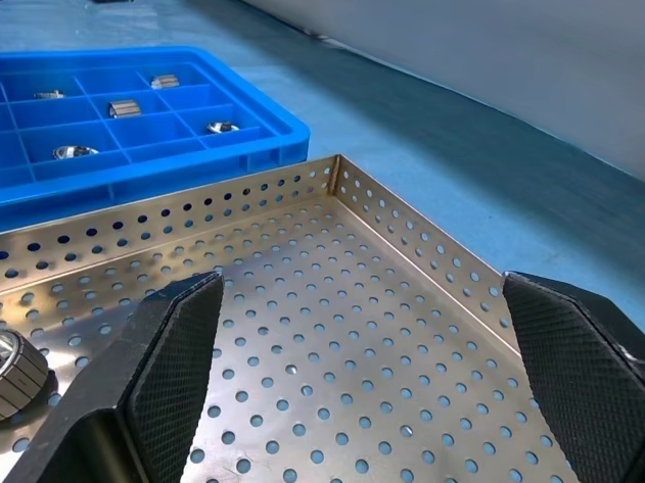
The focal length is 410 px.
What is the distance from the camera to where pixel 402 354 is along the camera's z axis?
0.236 meters

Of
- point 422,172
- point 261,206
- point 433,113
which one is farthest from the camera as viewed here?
point 433,113

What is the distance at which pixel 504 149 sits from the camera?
0.485 meters

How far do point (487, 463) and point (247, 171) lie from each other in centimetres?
23.2

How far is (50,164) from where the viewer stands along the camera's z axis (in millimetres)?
254

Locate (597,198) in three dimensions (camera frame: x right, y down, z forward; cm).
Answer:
(28.9, -4.5, 42.3)

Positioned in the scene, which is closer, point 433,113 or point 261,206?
point 261,206

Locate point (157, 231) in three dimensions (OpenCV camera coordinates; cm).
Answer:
(-11.0, -0.7, 26.5)

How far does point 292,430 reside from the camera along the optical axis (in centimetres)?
19.2

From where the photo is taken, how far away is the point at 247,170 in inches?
11.56

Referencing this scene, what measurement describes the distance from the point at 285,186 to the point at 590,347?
26.4 centimetres

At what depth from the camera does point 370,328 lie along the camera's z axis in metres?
0.249

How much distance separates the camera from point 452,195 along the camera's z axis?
0.382 m

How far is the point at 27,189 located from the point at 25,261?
42 mm

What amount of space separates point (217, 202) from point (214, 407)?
0.465 feet

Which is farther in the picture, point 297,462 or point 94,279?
point 94,279

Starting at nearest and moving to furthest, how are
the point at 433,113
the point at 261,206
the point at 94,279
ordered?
the point at 94,279
the point at 261,206
the point at 433,113

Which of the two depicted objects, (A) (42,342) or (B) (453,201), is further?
(B) (453,201)

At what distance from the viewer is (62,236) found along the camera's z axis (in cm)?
23.0

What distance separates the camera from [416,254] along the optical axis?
29.8 cm

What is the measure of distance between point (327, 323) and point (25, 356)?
15.3 cm

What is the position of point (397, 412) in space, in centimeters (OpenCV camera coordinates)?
(3.8, 8.8, 20.7)

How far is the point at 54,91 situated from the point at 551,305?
1.436ft
